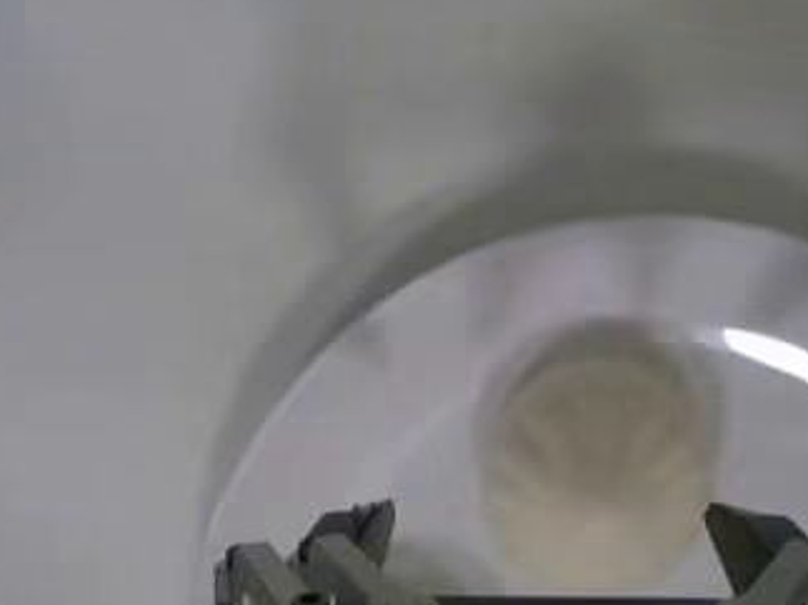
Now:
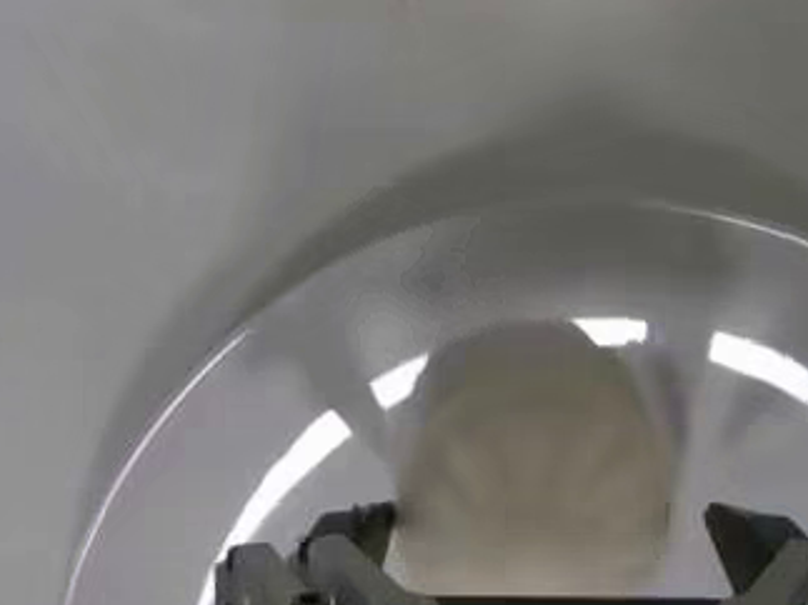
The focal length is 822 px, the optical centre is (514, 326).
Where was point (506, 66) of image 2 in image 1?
[567, 97]
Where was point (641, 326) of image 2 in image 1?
[685, 326]
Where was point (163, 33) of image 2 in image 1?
[266, 65]
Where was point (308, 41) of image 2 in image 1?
[394, 73]
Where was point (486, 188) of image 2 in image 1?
[548, 204]
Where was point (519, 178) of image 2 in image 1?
[576, 196]
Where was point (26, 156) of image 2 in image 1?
[144, 172]
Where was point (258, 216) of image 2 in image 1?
[348, 227]
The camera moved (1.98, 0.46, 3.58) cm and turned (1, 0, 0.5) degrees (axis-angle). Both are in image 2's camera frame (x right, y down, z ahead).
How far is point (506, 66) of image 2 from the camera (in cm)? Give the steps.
Match in image 1: (567, 97)
Lens distortion: small
Without the rotation = (567, 97) rotated by (-1, 0, -0.5) degrees = (565, 112)
Disparity in x = 565 - 506 = 59 px
Pixels from centre = 565 - 514 = 51 px
Depth = (focal length · move right - pixels from centre · move ahead) / disparity = (822 · 1.98 - 51 · 3.58) / 59 = (1627.56 - 182.58) / 59 = 1444.98 / 59 = 24.5 cm
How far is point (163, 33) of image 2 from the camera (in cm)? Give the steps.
Match in image 1: (266, 65)
Lens distortion: small
Without the rotation = (266, 65) rotated by (-1, 0, -0.5) degrees = (265, 83)
Disparity in x = 265 - 163 = 102 px
Pixels from centre = 265 - 514 = -249 px
Depth = (focal length · move right - pixels from centre · move ahead) / disparity = (822 · 1.98 - (-249) · 3.58) / 102 = (1627.56 - (-891.42)) / 102 = 2518.98 / 102 = 24.7 cm
